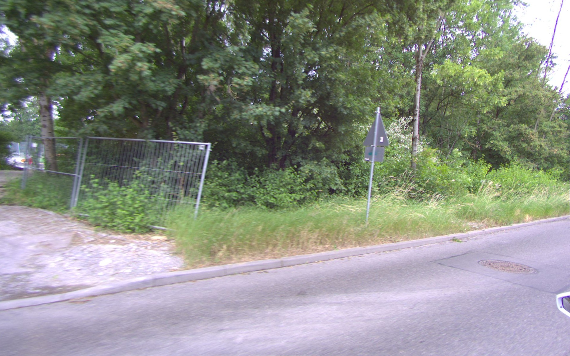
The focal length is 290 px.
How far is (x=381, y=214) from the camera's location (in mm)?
7483

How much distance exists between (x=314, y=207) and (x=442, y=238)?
11.1 ft

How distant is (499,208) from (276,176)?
779 cm

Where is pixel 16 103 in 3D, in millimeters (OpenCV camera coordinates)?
(-6660, -1818, 7182)

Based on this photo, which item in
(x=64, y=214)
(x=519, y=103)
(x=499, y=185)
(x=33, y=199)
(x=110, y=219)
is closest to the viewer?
(x=110, y=219)

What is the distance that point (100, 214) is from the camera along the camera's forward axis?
615 cm

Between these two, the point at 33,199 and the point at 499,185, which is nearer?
the point at 33,199

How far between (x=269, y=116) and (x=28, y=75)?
4.86 meters

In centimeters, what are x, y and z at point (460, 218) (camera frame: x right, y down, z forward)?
(504, 106, 850)

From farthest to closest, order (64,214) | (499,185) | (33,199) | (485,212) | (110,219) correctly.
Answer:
1. (499,185)
2. (485,212)
3. (33,199)
4. (64,214)
5. (110,219)

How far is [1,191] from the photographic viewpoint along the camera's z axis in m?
7.89

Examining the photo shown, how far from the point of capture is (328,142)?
8983mm

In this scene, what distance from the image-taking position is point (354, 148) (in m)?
11.2

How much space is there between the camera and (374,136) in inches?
263

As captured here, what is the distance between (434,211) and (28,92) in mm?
10151

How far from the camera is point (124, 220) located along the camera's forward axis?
6.10m

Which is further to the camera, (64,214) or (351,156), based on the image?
(351,156)

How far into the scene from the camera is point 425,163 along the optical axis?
12.6 m

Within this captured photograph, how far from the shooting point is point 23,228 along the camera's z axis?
5.33 metres

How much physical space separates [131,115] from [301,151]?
14.9 feet

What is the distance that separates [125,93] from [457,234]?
869 centimetres

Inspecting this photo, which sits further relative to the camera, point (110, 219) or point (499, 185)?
point (499, 185)

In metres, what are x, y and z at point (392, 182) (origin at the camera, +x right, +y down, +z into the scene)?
(4.23, 0.09, 11.69)
